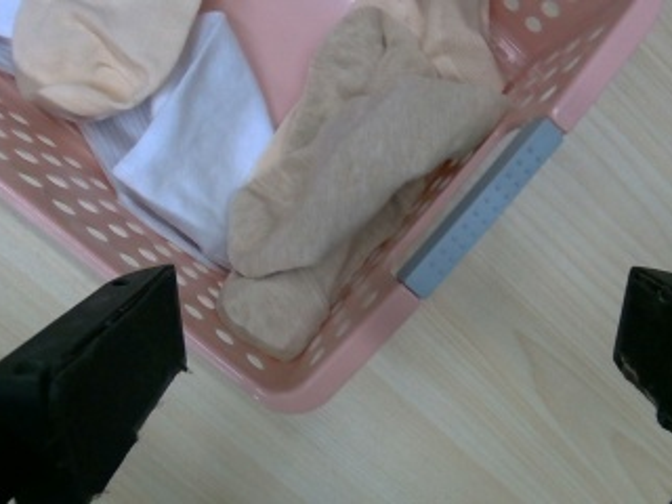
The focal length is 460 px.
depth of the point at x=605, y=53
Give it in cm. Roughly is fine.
16 cm

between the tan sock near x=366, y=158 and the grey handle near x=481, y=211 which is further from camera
the tan sock

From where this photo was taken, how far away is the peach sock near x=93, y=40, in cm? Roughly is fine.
21 cm

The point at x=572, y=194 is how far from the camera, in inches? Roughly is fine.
10 in

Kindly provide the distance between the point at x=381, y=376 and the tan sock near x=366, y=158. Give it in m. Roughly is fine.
0.12 m

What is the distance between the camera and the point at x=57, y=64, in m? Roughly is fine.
0.21 m

